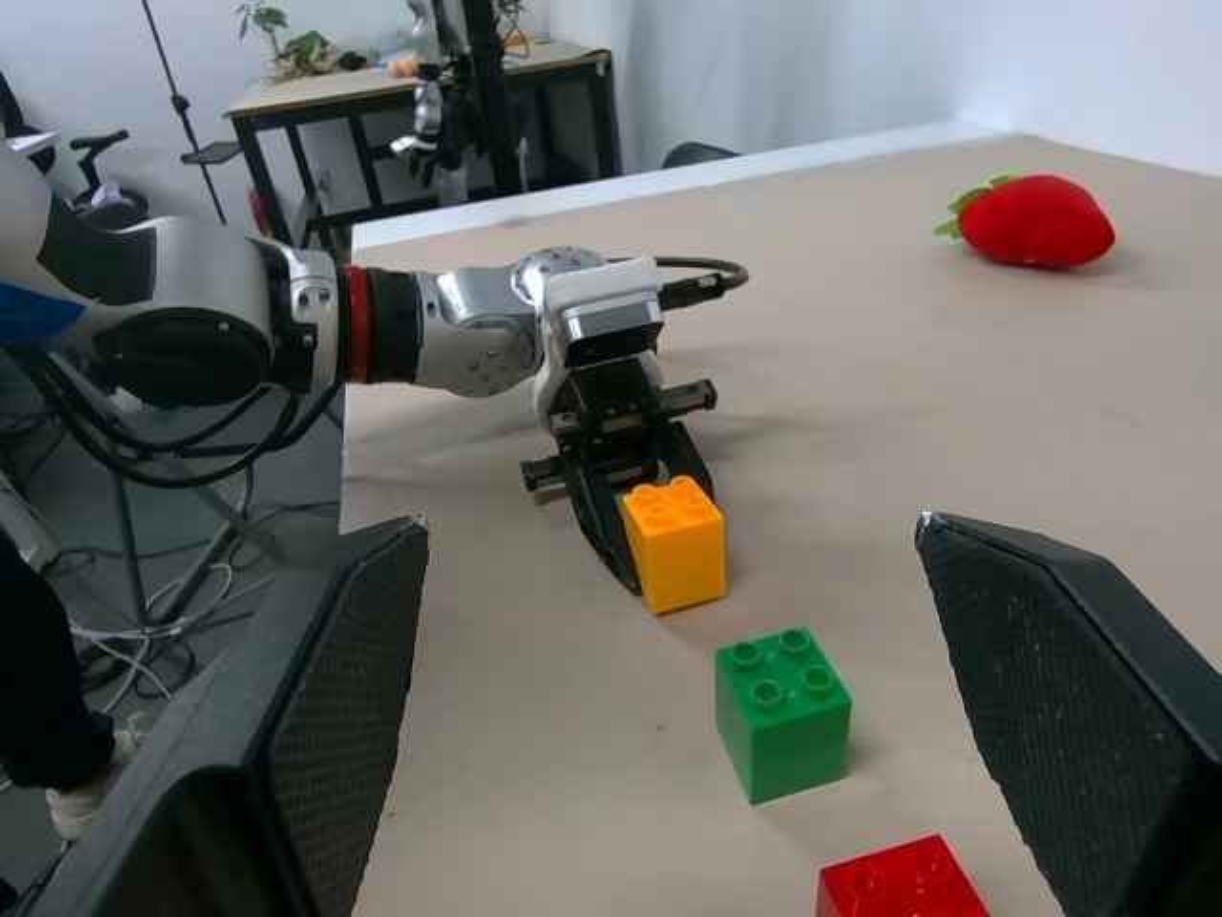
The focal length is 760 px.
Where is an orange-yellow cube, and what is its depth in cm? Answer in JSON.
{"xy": [676, 526], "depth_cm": 27.2}
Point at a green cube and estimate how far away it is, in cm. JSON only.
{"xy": [783, 698], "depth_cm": 21.0}
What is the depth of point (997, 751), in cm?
8.2
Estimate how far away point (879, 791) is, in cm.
21.9
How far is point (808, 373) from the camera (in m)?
0.44
